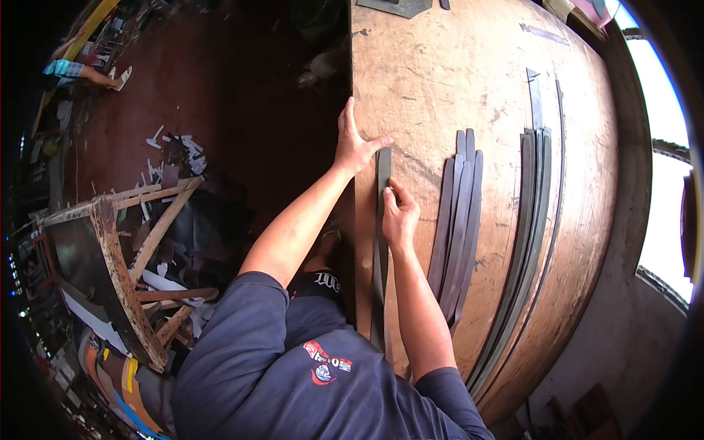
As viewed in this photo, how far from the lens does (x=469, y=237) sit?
0.498 meters

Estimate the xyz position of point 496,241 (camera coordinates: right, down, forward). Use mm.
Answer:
(376, 43, 519)

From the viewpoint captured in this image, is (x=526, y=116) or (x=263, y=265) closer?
(x=263, y=265)

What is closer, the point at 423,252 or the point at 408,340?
the point at 408,340

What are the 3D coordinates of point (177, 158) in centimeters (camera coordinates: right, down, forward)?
(-125.9, -47.6, 117.4)

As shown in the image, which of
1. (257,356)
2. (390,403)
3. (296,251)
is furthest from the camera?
(296,251)

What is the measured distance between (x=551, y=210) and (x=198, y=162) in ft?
5.994

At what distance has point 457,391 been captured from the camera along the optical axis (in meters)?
0.263

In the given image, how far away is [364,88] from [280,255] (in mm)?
358

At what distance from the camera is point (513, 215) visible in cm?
50.3

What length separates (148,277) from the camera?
107.9 cm

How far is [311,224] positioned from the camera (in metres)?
0.367

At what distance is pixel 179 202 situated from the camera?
0.936 metres

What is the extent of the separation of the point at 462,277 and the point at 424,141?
354mm

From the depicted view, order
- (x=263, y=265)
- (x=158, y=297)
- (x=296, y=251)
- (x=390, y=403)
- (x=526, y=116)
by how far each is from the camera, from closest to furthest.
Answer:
(x=390, y=403), (x=263, y=265), (x=296, y=251), (x=526, y=116), (x=158, y=297)

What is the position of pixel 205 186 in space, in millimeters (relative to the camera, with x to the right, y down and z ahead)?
(-974, -257, 1217)

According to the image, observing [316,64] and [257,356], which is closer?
[257,356]

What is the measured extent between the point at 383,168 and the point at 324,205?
0.495ft

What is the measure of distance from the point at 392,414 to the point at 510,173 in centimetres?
57.1

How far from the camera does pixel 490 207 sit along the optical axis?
488 millimetres

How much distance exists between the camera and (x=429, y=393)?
0.276 meters

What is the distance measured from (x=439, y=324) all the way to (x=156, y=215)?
5.438ft

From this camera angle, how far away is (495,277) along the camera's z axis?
0.556m
